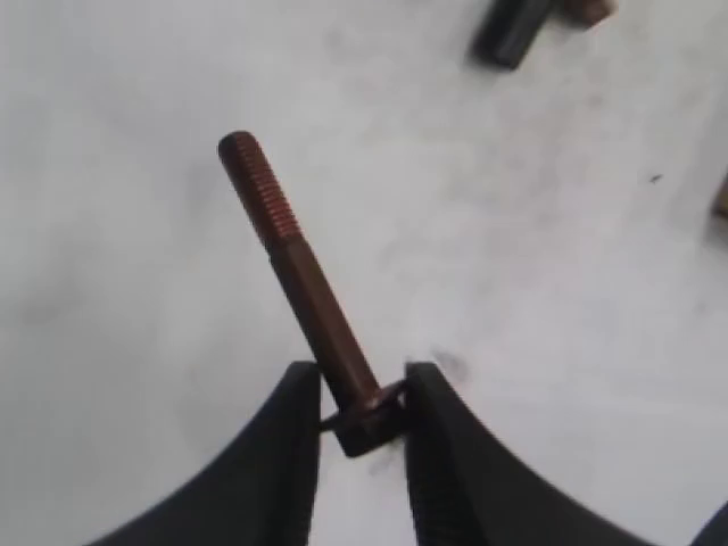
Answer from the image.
From where this photo was taken, how far away is the copper-coloured bolt near [298, 274], in meters? Digits only.
Answer:
0.112
Checking: how far is pixel [555, 369] from my camera right now, in meters? Digits only.
Answer:
0.310
How far is pixel [250, 405] from where the picture was taken, in meters? Digits only.
Answer:
0.243
pixel [646, 463] further from lens than pixel [270, 404]
Answer:
yes
the depth at pixel [183, 174], in meters? Digits only.
Answer:
0.198
